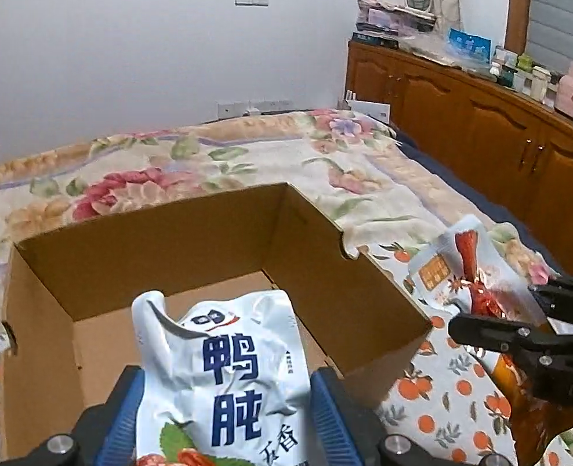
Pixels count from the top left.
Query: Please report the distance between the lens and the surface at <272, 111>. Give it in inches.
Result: 73.6 inches from the camera.
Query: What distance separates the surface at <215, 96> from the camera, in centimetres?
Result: That's 167.7 centimetres.
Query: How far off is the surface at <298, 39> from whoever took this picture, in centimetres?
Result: 170.4 centimetres.
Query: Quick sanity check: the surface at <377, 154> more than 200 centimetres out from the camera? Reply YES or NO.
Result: NO
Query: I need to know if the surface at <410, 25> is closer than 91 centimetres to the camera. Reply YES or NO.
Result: NO
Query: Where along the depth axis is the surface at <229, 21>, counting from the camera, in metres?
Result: Looks like 1.491 metres.
